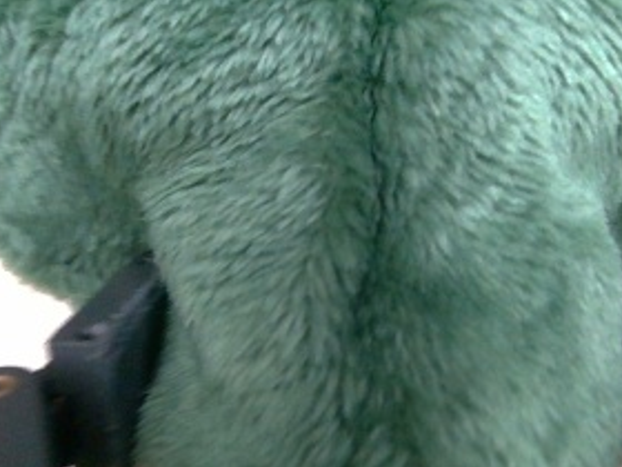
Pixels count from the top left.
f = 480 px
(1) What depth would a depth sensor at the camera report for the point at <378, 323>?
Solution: About 6.8 centimeters.
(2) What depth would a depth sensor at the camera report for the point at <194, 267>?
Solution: About 7.1 centimeters.
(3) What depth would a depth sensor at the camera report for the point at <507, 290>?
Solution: About 6.4 centimeters.
